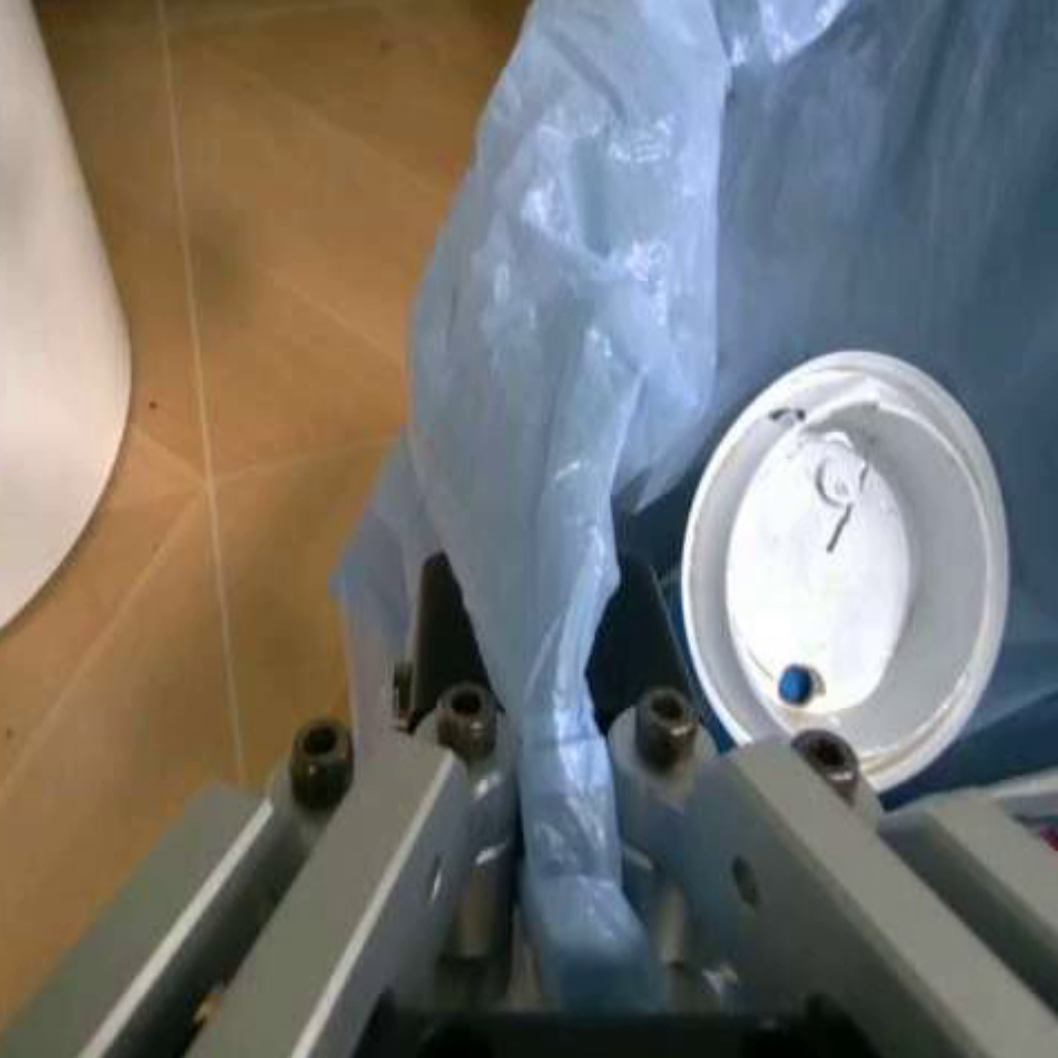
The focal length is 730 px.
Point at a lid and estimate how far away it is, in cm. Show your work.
Pixel: (843, 546)
Opposite edges: (694, 508), (1004, 613)
Span in pixels = √((1004 - 694)² + (613 - 508)²) = 327 px
True span ≈ 8.4 cm
Distance = focal length · true span / span in pixels = 730 · 8.4 / 327 = 18.8 cm
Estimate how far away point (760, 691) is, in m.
0.20
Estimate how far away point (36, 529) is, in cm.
42.7
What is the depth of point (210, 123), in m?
0.63
